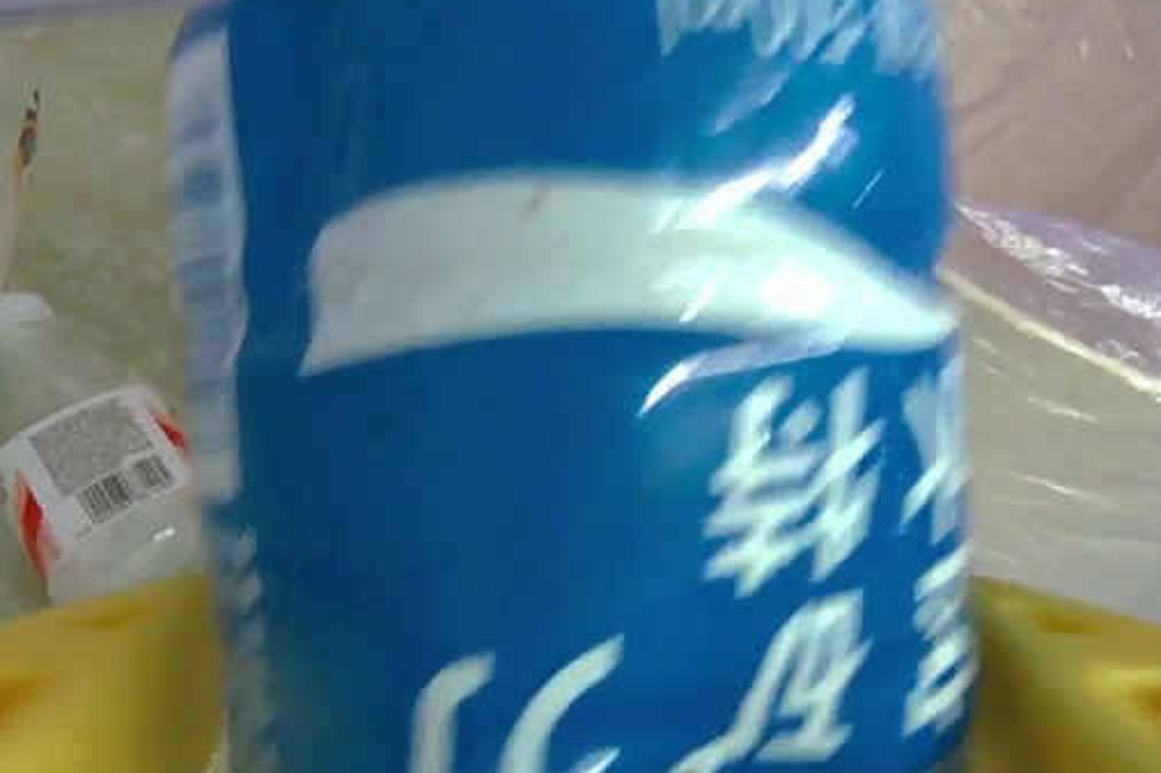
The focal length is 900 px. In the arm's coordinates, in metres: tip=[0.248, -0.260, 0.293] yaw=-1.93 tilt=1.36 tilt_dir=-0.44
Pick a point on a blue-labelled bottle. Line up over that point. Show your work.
Blue-labelled bottle: at (570, 377)
Going straight down, the gripper lands at: (579, 565)
Gap right in the image ≈ -0.014 m
Gap up in the image ≈ -0.011 m (measured parallel to the ground, though from here the point appears above the landing spot)
Image right, in the arm's axes = (cos(yaw), sin(yaw)) = (cos(-1.93), sin(-1.93)) = (-0.352, -0.936)
Image up, in the arm's axes = (-sin(yaw), cos(yaw)) = (0.936, -0.352)
Move = gap right * image right + gap up * image up = -0.014 * (-0.352, -0.936) + (-0.011) * (0.936, -0.352) = (-0.005, 0.017) m
Goal = tip + move = (0.248, -0.260) + (-0.005, 0.017) = (0.243, -0.243) m
Distance to move = sqrt((-0.005)^2 + 0.017^2) = 0.018 m
Lined up to begin with (within 0.02 m)? 0.018 < 0.02, so yes
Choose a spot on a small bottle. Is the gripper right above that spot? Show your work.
Small bottle: at (76, 469)
Going straight down, the gripper lands at: (579, 565)
Gap right in the image ≈ -0.105 m
Gap up in the image ≈ 0.131 m
Image right, in the arm's axes = (cos(yaw), sin(yaw)) = (cos(-1.93), sin(-1.93)) = (-0.352, -0.936)
Image up, in the arm's axes = (-sin(yaw), cos(yaw)) = (0.936, -0.352)
Move = gap right * image right + gap up * image up = -0.105 * (-0.352, -0.936) + 0.131 * (0.936, -0.352) = (0.160, 0.052) m
Goal = tip + move = (0.248, -0.260) + (0.160, 0.052) = (0.408, -0.208) m
Distance to move = sqrt(0.160^2 + 0.052^2) = 0.168 m
Lined up (within 0.02 m)? 0.168 >= 0.02, so no
